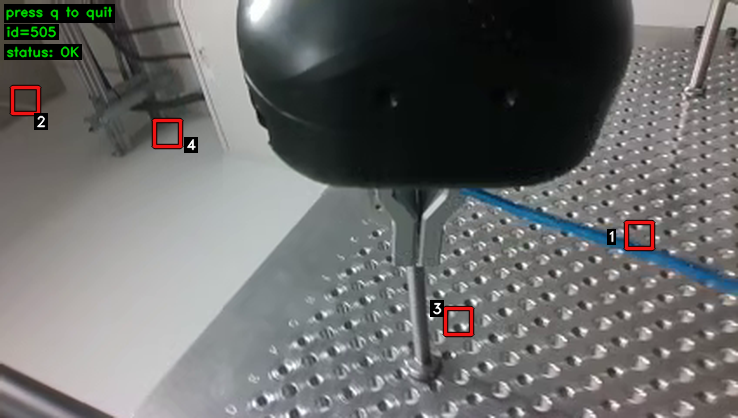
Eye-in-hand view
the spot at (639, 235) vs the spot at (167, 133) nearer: spot at (639, 235)
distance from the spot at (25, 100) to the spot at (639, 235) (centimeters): 264.7
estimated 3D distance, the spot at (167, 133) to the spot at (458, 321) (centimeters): 198.2
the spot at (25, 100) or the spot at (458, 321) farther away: spot at (25, 100)
